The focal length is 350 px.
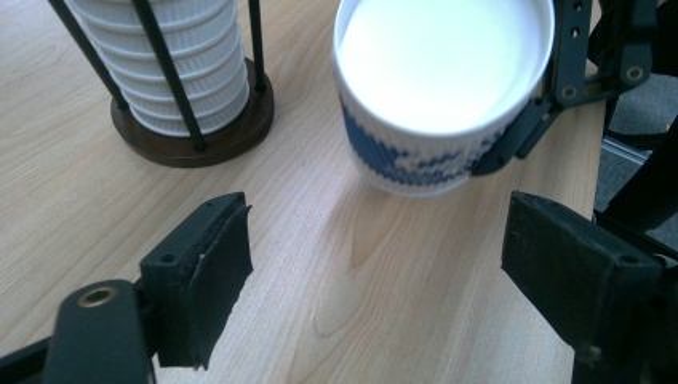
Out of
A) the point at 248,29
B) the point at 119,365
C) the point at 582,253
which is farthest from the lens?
the point at 248,29

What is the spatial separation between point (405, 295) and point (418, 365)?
0.118 ft

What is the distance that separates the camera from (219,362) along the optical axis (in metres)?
0.17

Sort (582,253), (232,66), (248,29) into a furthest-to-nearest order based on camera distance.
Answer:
(248,29)
(232,66)
(582,253)

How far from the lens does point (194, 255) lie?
0.07 meters

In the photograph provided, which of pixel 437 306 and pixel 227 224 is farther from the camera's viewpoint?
pixel 437 306

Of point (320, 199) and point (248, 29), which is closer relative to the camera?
point (320, 199)

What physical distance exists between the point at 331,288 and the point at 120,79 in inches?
6.52

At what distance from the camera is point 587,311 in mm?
67

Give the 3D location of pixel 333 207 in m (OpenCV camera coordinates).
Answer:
(-0.004, 0.009, 0.220)

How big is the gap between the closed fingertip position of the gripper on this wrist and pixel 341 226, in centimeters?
10.1

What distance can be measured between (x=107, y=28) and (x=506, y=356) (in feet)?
0.84

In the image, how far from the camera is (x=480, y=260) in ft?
0.69

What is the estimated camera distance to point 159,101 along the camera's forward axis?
19.5cm

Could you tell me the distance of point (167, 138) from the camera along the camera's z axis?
22.0 cm

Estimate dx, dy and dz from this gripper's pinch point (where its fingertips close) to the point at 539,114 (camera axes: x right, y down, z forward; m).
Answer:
(0.073, -0.039, 0.028)

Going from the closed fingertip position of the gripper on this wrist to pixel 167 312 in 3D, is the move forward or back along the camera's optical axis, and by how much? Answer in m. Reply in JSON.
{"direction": "back", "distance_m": 0.048}

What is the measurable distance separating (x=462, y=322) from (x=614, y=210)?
38.8cm

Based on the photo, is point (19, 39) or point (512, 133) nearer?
point (512, 133)

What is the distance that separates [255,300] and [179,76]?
125mm

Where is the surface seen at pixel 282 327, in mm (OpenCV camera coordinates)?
(-30, 70, 180)

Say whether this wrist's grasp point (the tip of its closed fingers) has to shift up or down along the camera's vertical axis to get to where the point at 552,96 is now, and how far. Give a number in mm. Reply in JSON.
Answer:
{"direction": "up", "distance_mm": 46}

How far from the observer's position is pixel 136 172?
21.8cm

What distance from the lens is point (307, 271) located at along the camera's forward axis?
19.7cm

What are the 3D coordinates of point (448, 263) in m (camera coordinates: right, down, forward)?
(0.065, 0.043, 0.208)

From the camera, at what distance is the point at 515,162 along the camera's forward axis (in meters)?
0.26

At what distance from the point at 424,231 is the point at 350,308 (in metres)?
0.07
